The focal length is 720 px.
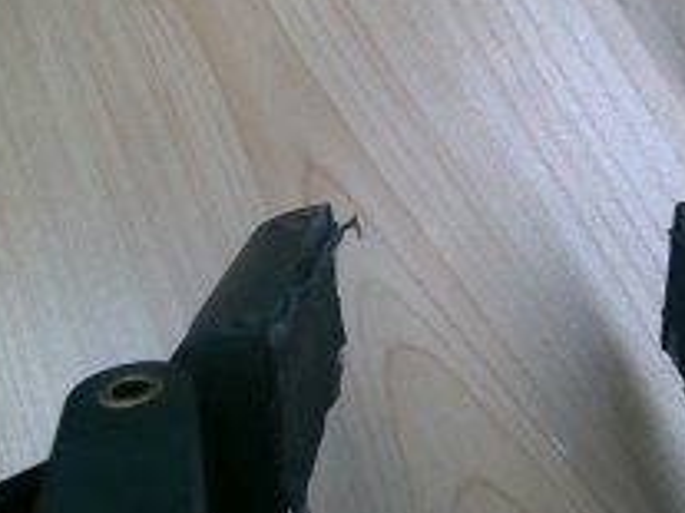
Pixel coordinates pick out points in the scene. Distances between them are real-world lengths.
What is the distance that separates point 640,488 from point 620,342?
0.088ft

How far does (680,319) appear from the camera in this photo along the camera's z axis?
0.092 m

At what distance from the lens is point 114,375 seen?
0.074 meters

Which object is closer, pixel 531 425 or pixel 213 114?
pixel 531 425

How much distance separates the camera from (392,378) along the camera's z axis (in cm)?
14.6

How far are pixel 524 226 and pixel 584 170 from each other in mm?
18

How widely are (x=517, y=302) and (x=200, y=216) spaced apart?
0.075m

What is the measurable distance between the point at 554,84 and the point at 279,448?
11.0cm

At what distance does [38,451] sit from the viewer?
0.541ft

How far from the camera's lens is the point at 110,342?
6.59 inches

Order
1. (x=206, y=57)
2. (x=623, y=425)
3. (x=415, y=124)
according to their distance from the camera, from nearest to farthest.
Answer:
(x=623, y=425), (x=415, y=124), (x=206, y=57)

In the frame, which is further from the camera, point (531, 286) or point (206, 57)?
point (206, 57)

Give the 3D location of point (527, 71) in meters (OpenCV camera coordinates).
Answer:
(0.042, -0.042, 0.156)

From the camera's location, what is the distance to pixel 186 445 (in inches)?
2.53

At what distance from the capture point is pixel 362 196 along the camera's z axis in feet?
0.523

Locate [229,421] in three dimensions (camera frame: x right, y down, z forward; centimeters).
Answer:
(-1.1, 1.7, 7.6)

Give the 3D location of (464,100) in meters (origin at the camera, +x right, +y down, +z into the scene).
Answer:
(0.028, -0.035, 0.159)

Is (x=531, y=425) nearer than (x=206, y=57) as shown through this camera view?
Yes

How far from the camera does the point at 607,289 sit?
5.44 inches

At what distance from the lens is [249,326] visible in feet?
0.243

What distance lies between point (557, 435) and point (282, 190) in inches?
3.13

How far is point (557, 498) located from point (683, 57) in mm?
96

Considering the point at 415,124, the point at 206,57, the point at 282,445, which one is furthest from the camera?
the point at 206,57
